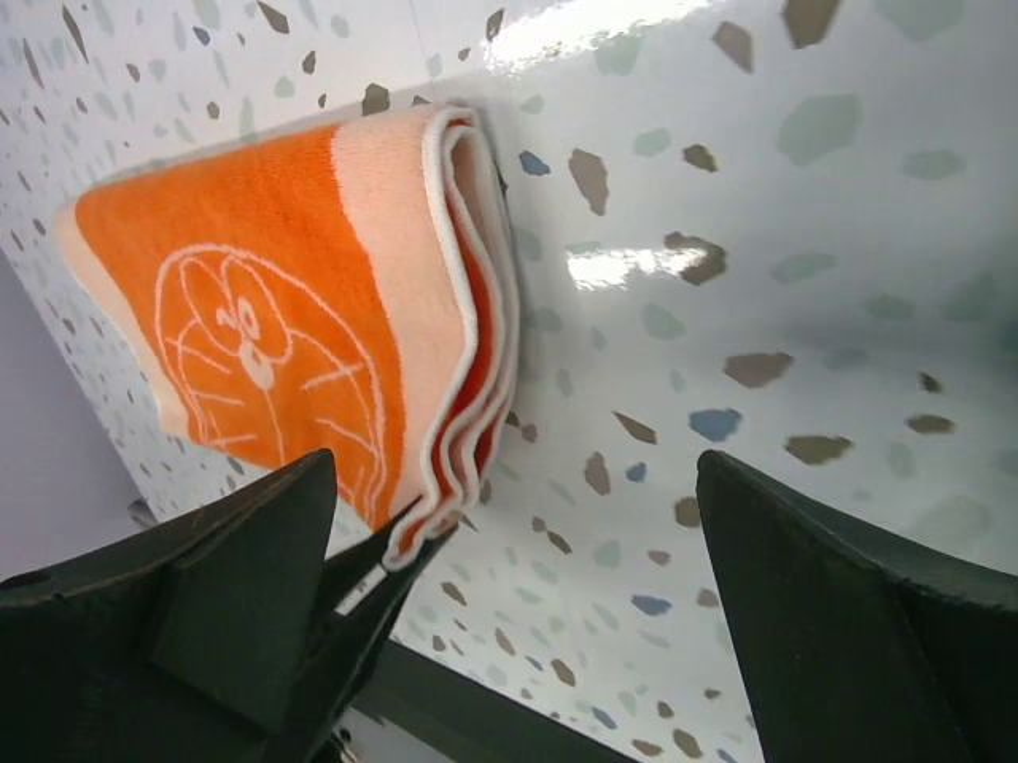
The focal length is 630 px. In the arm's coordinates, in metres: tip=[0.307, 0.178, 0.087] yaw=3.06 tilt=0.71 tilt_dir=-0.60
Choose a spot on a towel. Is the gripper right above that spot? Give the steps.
Towel: at (309, 286)
Spot straight below the gripper: (664, 342)
Gap right in the image ≈ -0.151 m
Gap up in the image ≈ -0.008 m (measured in the arm's xy plane; from this camera angle, the point appears above the landing spot)
Image right, in the arm's axes = (cos(yaw), sin(yaw)) = (cos(3.06), sin(3.06)) = (-0.997, 0.082)
Image up, in the arm's axes = (-sin(yaw), cos(yaw)) = (-0.082, -0.997)
Move = gap right · image right + gap up · image up = -0.151 · (-0.997, 0.082) + (-0.008) · (-0.082, -0.997) = (0.151, -0.004) m
Target = tip + move = (0.307, 0.178) + (0.151, -0.004) = (0.458, 0.174) m
Length of the move = √(0.151² + (-0.004)²) = 0.151 m
Lined up (within 0.02 m)? 0.151 ≥ 0.02, so no
